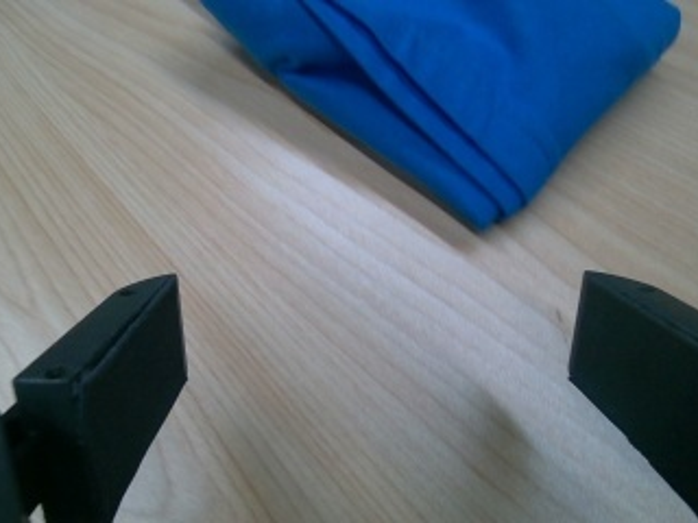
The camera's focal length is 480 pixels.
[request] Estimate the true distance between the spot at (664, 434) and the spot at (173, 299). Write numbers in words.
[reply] eight centimetres
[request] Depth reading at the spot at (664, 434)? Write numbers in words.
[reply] seven centimetres
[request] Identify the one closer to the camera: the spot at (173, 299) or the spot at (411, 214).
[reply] the spot at (173, 299)
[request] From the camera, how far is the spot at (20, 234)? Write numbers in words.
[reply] fourteen centimetres
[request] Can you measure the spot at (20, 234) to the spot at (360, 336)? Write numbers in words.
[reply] eleven centimetres
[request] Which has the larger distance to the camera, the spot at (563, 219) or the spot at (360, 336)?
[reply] the spot at (563, 219)
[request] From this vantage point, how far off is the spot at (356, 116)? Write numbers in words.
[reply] fifteen centimetres
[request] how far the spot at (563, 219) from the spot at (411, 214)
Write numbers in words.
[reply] five centimetres
